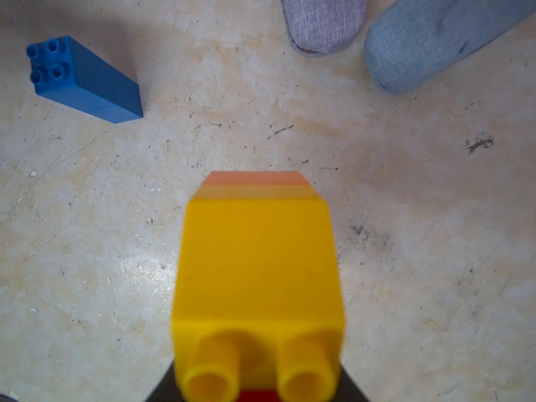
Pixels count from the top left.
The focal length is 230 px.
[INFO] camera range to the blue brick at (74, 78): 15.3 cm.
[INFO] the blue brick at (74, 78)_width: 4.3 cm.
